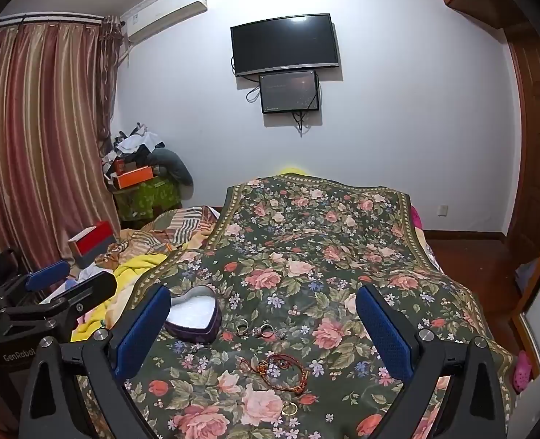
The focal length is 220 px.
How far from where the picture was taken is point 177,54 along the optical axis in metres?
1.410

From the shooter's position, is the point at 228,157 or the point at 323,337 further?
the point at 228,157

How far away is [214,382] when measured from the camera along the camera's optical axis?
0.229 metres

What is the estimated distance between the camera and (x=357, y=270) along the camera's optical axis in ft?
1.375

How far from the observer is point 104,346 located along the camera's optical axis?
0.178 ft

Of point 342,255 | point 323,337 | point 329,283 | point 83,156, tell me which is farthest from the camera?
point 83,156

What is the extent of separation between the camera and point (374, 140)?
4.548 feet

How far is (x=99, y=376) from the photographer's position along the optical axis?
4.0cm

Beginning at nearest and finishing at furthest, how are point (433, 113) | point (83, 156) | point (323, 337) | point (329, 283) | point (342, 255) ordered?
point (323, 337)
point (329, 283)
point (342, 255)
point (433, 113)
point (83, 156)

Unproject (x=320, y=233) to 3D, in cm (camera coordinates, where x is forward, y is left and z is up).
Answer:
(62.8, -14.3, -4.0)

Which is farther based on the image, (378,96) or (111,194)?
(111,194)

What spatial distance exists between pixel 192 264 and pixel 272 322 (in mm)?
235

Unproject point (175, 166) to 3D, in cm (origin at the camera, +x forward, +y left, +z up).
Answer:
(165.9, 75.3, 43.1)

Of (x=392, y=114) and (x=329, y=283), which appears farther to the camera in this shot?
(x=392, y=114)

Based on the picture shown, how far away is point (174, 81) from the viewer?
1516 millimetres

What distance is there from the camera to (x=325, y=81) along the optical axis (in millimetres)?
1302

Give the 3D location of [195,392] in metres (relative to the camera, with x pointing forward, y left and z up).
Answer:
(0.209, 0.091, -0.218)

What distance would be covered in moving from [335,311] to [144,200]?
1602 millimetres

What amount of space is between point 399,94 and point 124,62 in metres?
2.494

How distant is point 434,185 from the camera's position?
4.505ft

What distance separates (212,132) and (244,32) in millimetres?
849

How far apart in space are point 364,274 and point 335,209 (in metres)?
0.431

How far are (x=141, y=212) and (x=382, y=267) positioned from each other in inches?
65.24
